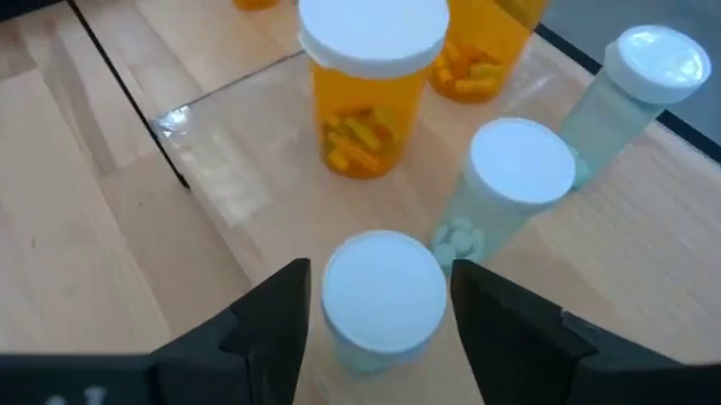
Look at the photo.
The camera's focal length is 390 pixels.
If I'm looking into the lens and want the white cap at <375, 40> moved next to the orange medicine bottle at <493, 24>, do I move it to my left or right?
Answer: left
Moving from the white cap at <375, 40> to the orange medicine bottle at <493, 24>, does the horizontal pixel coordinate increase?
Answer: yes
